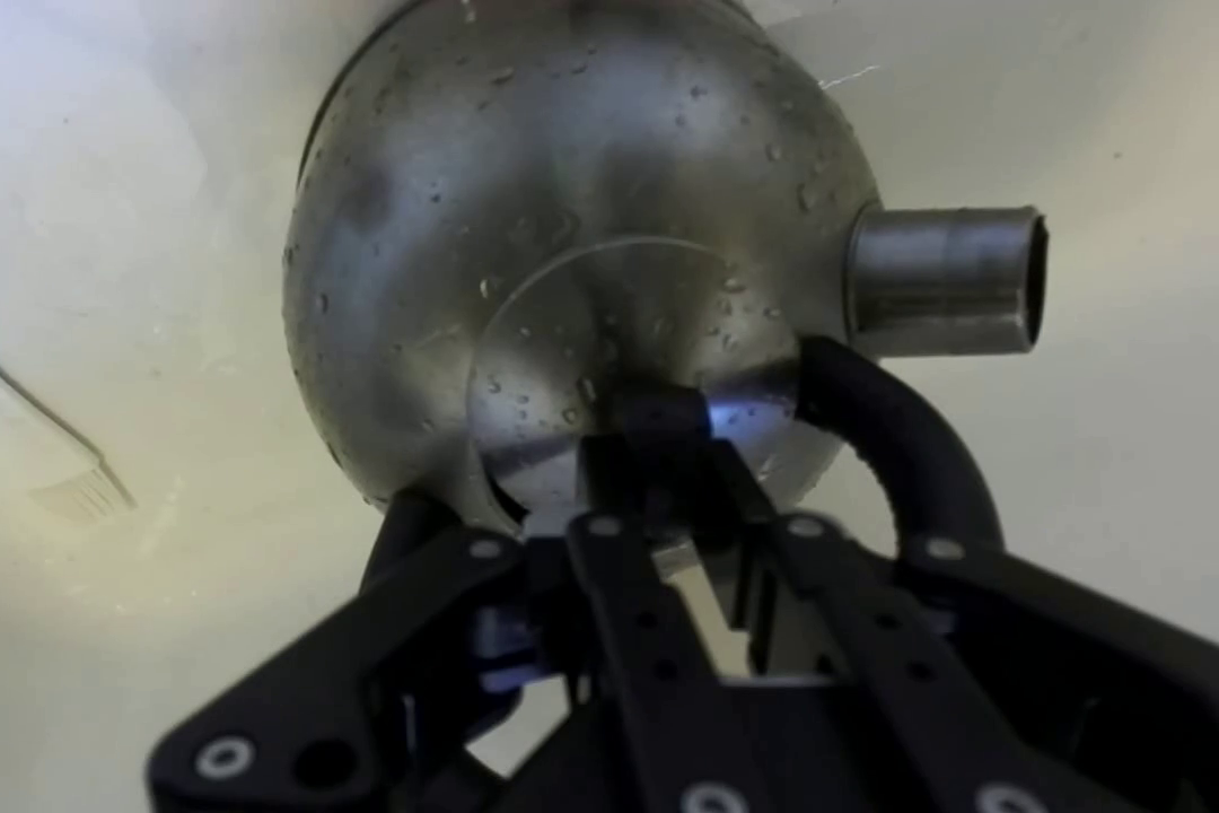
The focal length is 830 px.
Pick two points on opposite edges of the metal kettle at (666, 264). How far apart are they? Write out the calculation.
True size ≈ 17.0 cm
Opposite edges: (286, 264), (1043, 264)
Size in the image = 1043 − 286 = 757 px
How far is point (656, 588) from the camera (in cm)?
10.4
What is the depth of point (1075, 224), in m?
0.327
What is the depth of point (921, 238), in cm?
18.4
